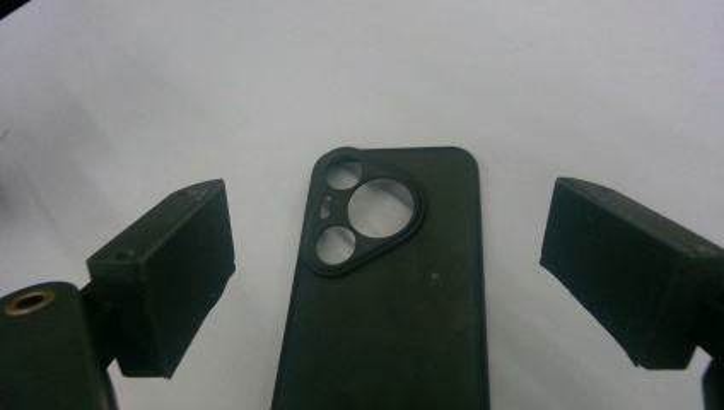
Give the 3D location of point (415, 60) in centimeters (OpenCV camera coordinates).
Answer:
(3.1, -8.3, 21.4)

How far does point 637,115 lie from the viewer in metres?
0.170

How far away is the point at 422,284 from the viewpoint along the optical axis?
0.143 meters

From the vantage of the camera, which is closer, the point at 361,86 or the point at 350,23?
the point at 361,86

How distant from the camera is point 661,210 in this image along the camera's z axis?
14.8cm

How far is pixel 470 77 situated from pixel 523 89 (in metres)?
0.028

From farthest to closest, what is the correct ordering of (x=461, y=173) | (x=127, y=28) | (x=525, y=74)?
(x=127, y=28) > (x=525, y=74) > (x=461, y=173)

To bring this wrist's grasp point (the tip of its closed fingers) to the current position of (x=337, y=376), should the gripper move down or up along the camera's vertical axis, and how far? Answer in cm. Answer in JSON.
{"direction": "down", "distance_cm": 5.5}

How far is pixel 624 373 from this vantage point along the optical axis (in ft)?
0.413

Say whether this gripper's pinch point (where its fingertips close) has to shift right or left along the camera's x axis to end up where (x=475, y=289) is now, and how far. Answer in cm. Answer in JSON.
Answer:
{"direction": "right", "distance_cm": 3.4}

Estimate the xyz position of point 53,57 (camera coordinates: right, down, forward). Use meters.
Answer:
(-0.243, -0.117, 0.291)

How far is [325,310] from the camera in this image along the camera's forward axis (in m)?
0.145

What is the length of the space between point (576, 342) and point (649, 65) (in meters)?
0.144

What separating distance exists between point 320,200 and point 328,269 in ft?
0.109

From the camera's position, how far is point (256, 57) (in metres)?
0.242

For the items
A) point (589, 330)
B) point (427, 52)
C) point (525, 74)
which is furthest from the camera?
point (427, 52)

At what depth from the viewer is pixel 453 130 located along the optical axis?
18.6cm

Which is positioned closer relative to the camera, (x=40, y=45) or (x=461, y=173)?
(x=461, y=173)

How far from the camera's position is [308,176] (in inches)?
7.43

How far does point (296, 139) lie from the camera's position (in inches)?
7.96

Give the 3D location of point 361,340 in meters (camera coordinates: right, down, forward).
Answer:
(0.000, 0.050, 0.137)

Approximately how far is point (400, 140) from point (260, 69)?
0.110 m

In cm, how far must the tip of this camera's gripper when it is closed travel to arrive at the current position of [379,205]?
5.7

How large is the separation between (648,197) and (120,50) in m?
0.344

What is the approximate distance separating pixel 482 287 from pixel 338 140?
0.103 m

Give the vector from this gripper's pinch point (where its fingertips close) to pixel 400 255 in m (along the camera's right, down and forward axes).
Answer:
(0.007, 0.014, 0.038)

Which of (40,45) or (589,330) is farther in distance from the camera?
(40,45)
